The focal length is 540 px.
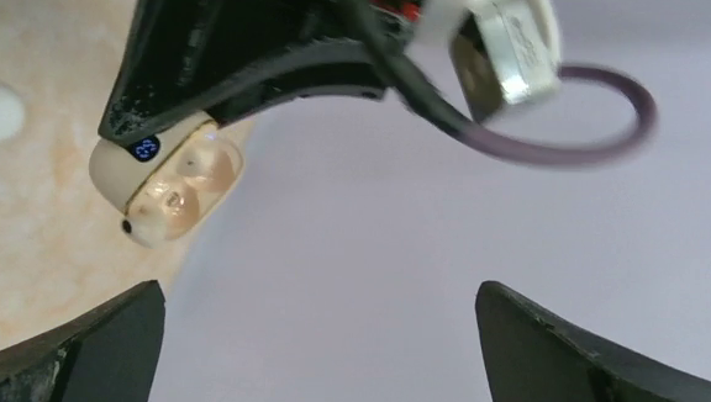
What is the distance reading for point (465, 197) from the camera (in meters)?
0.673

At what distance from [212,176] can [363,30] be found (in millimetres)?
88

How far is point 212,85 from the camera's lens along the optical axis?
0.692 feet

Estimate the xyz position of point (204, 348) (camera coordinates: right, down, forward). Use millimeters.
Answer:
(-201, 195, 691)

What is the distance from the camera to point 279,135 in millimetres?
760

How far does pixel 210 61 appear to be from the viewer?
0.689 ft

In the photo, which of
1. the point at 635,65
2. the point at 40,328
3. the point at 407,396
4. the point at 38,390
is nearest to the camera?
the point at 38,390

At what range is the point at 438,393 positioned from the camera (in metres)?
0.610

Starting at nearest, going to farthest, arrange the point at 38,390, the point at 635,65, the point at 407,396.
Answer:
the point at 38,390 < the point at 407,396 < the point at 635,65

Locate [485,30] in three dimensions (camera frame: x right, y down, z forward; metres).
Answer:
(0.048, -0.063, 0.202)

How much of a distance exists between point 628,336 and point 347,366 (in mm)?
317

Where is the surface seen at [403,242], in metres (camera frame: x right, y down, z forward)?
(0.059, 0.052, 0.674)

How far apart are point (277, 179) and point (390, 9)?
1.800 feet

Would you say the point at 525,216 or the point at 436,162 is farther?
the point at 436,162

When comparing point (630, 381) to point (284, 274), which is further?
point (284, 274)

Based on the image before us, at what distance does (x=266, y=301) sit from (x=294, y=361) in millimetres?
87

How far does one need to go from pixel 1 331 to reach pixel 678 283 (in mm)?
673

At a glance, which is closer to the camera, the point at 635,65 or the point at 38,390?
the point at 38,390

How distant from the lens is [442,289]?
646 millimetres

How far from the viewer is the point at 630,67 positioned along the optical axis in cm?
67.3

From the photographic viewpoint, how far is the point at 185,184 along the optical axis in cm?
22.1

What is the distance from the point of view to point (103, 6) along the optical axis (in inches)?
17.54

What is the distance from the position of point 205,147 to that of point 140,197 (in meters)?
0.034
